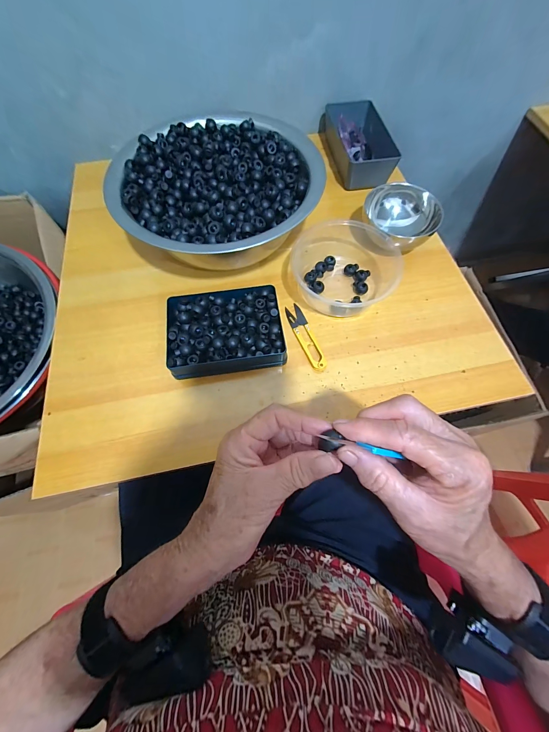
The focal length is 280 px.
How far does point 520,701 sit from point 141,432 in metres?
0.435

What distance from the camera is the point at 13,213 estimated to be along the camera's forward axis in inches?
20.99

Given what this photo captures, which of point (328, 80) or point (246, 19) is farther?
point (328, 80)

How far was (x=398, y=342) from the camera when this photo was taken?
0.383m

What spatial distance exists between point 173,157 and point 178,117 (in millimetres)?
181

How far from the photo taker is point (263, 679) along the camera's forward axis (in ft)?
0.676

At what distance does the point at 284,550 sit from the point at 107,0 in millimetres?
733

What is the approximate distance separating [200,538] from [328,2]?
0.708 meters

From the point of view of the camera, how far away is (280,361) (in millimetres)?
361

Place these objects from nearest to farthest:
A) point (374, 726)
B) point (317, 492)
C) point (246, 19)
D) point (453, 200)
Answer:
point (374, 726)
point (317, 492)
point (246, 19)
point (453, 200)

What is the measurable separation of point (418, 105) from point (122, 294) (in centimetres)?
66.9

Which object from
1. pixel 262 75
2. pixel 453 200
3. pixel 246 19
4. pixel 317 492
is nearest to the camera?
pixel 317 492

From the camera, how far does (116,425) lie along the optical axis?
0.333 m

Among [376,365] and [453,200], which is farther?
[453,200]

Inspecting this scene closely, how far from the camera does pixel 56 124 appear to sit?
493mm

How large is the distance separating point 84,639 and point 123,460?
15.4 centimetres

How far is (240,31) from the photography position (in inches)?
17.22

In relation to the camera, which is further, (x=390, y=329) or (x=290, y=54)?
(x=290, y=54)

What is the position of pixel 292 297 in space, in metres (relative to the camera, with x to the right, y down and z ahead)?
(0.027, -0.100, 0.415)

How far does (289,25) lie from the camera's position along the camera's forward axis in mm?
437

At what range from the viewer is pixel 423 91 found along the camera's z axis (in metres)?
0.539

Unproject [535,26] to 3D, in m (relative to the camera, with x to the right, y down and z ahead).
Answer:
(0.441, -0.573, 0.477)

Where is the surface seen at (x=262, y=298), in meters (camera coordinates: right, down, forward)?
(-0.017, -0.090, 0.380)
